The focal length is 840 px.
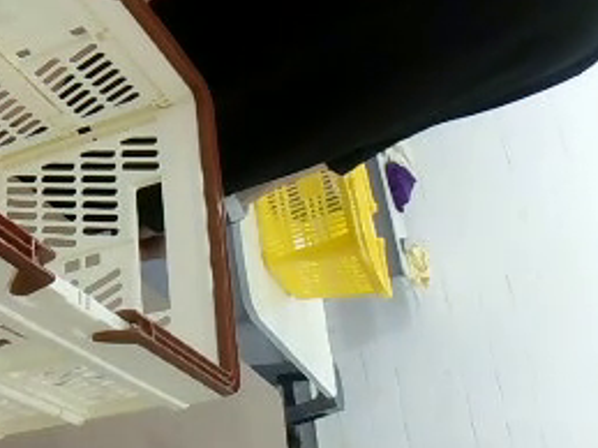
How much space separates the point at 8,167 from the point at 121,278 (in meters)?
0.163

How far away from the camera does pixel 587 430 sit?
14.144 feet

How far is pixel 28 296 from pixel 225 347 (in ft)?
0.711

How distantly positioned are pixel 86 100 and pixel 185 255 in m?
0.151

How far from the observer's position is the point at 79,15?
0.547m

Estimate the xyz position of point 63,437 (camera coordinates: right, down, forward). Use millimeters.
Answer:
(-202, 183, 684)

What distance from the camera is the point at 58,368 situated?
457 mm

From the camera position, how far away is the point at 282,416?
1.327 meters

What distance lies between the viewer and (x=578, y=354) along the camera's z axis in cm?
448.9

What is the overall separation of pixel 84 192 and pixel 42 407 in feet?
0.650

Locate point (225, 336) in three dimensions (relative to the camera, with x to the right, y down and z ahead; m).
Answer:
(-0.050, 0.076, 0.564)

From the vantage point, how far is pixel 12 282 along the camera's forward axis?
1.125ft

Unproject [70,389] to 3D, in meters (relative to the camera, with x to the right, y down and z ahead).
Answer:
(-0.141, 0.101, 0.495)

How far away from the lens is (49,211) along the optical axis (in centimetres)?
65.7

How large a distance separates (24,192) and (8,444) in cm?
21.0

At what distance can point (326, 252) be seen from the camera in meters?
1.772

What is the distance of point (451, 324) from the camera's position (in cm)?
480.8
